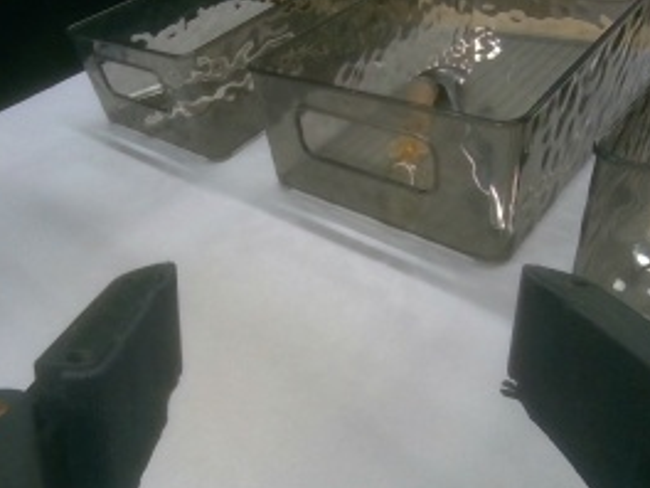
<question>If I'm looking through this camera, how far away is the spot at (328,245) (inches)?</question>
<answer>11.3</answer>
<question>If I'm looking through this camera, how far away is the spot at (380,193) (inches)?</question>
<answer>10.9</answer>
<question>If I'm looking through this camera, how far away is the spot at (345,486) (inches)?</question>
<answer>7.4</answer>
<question>If I'm looking through this camera, how far away is the spot at (621,457) (inches)?</question>
<answer>2.9</answer>
<question>If I'm looking through this camera, how far away is the spot at (222,161) (inches)?</question>
<answer>14.6</answer>
